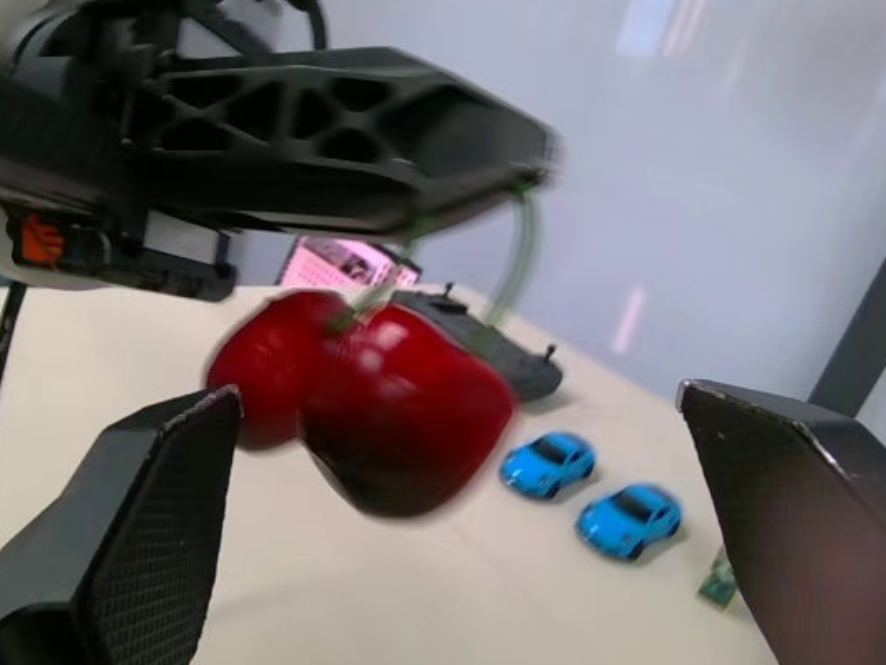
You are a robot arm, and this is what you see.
I'm about to grab the red cherry at 408,413. How wide is it?
A: 0.027m B: 0.013m
A
